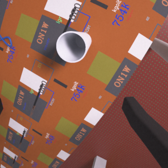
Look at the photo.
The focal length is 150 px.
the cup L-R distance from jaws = Right by 2.8 cm
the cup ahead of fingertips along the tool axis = 30.9 cm
